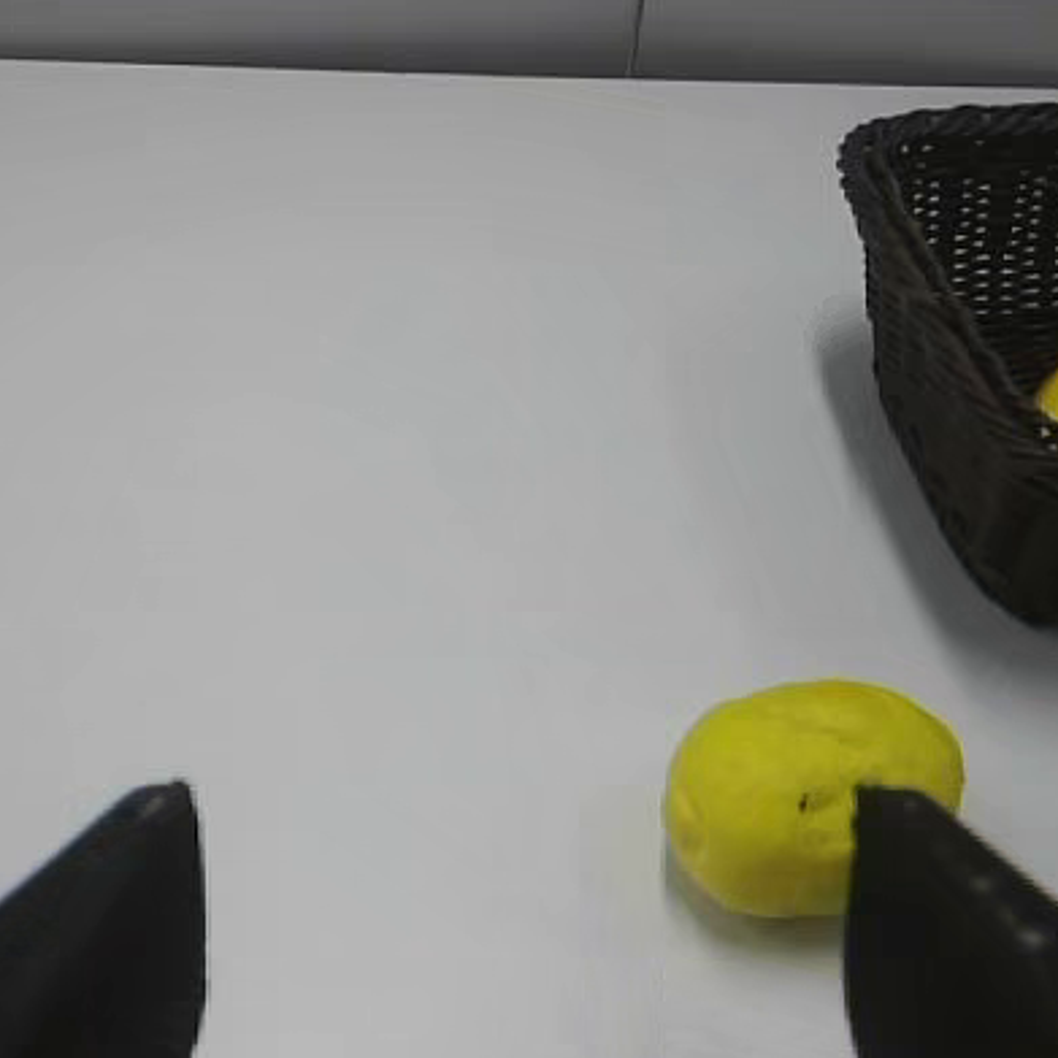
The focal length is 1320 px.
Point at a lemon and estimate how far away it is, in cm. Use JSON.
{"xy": [767, 772], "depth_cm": 35.3}
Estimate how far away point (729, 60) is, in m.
0.733
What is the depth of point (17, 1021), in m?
0.081
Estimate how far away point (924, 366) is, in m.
0.447
